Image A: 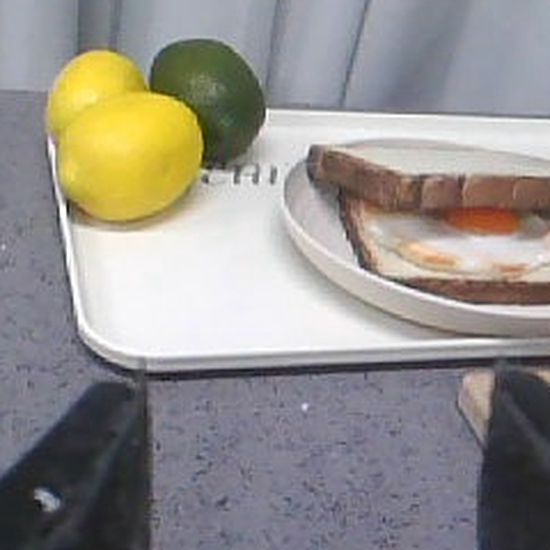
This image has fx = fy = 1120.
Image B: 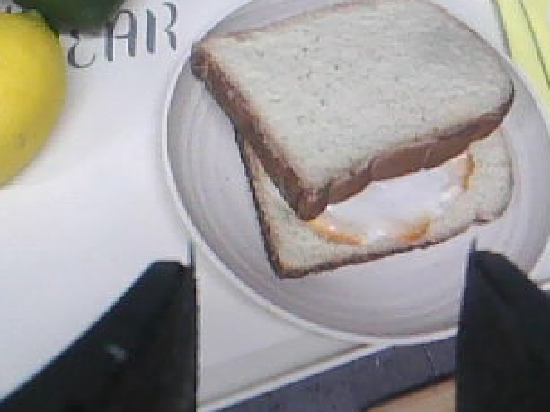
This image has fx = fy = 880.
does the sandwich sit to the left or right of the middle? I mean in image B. Right
